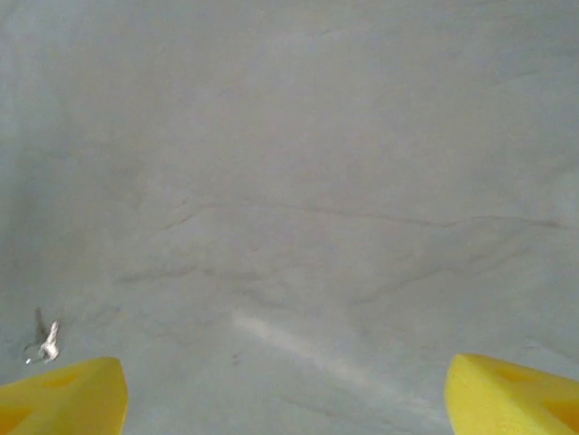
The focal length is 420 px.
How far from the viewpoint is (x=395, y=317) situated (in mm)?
189

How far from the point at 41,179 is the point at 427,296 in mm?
256

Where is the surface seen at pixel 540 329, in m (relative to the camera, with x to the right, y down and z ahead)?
(0.098, 0.044, 0.166)

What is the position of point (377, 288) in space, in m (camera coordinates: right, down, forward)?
(0.040, 0.032, 0.192)

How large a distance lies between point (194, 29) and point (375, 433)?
0.722 feet

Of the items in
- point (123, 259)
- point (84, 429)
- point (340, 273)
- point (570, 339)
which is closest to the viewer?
point (84, 429)

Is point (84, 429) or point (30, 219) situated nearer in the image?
point (84, 429)

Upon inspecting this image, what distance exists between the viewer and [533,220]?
0.537 feet

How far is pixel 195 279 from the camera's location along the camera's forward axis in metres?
0.234

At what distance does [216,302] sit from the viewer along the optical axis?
23.0cm

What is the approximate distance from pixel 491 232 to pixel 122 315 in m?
0.213

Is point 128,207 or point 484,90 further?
point 128,207

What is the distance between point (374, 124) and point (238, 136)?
69 millimetres

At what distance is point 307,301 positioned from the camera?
0.207 meters

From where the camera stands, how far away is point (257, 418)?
8.86 inches

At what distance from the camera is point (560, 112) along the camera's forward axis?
157 millimetres

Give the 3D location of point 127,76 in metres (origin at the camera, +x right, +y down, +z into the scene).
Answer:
(-0.094, -0.082, 0.242)

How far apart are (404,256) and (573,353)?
71mm

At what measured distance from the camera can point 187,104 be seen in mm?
226

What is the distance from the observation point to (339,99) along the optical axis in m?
0.192

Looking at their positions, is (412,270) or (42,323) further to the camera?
(42,323)

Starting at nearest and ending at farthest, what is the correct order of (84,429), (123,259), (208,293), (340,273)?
(84,429)
(340,273)
(208,293)
(123,259)

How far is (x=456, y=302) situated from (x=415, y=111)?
0.268 ft
